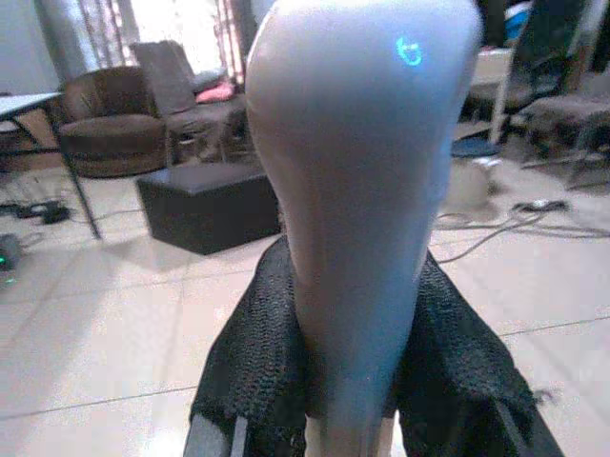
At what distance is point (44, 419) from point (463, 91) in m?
1.184

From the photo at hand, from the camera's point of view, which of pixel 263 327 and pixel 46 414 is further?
pixel 46 414

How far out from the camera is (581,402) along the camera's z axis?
89.3 cm

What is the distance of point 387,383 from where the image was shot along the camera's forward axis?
0.219ft

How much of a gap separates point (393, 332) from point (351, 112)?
0.111 ft

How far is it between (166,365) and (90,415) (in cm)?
19.9

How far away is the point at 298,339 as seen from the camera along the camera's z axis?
63mm

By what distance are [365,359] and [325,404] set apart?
1.4cm

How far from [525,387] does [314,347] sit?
3.3 cm

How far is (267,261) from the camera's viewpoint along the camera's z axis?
0.253 feet

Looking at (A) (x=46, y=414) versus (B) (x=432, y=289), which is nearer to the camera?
(B) (x=432, y=289)

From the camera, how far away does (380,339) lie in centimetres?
6.0

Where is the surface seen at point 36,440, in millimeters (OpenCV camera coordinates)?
(-614, 476, 884)

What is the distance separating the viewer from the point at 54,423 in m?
0.917

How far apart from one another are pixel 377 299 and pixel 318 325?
0.40 inches

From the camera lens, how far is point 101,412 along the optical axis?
0.933m

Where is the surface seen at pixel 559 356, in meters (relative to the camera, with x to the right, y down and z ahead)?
(0.649, 0.326, 1.001)

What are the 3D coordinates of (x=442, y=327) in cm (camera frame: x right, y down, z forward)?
(2.2, 1.6, 6.5)

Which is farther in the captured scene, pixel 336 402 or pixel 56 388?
pixel 56 388

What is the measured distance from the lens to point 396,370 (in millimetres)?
67

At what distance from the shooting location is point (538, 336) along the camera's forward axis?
1061 mm
